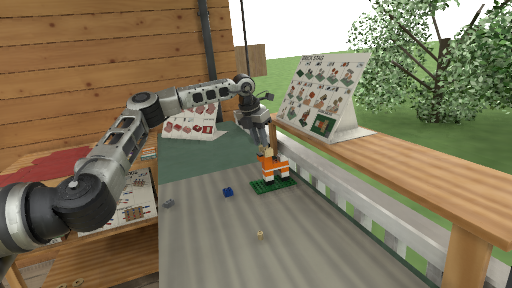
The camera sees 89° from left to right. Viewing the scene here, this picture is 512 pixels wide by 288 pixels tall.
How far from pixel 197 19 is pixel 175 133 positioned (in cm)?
82.4

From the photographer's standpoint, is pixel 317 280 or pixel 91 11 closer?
pixel 317 280

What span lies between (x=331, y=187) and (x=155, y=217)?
1.118m

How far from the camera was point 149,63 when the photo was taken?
72.31 inches

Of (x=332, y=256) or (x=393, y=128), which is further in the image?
(x=393, y=128)

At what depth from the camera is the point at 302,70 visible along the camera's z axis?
1.127 meters

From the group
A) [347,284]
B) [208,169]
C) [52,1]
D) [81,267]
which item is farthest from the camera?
[81,267]

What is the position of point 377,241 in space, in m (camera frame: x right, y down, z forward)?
(0.318, 0.255, 0.691)

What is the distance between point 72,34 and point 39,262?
1667 millimetres

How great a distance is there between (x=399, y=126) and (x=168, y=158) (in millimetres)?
5568

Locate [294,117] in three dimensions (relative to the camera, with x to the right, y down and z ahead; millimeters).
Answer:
(156, -107, 1068)

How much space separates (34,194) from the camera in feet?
1.524

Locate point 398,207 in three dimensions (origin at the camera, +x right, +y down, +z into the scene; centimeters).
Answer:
(38.0, 17.0, 70.4)

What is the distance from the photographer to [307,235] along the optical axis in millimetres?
721

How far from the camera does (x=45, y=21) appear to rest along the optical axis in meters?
1.584

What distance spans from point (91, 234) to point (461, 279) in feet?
5.421

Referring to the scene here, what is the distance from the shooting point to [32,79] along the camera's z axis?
1.642 metres

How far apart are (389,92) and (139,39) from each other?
5.384 meters

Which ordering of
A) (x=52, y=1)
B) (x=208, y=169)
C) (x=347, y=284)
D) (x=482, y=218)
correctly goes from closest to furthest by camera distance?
(x=482, y=218) < (x=347, y=284) < (x=208, y=169) < (x=52, y=1)

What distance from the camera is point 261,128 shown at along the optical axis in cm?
85.8

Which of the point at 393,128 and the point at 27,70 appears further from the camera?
the point at 393,128

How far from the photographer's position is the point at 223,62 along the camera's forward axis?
200.5 centimetres

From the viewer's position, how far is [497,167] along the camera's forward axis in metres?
3.641
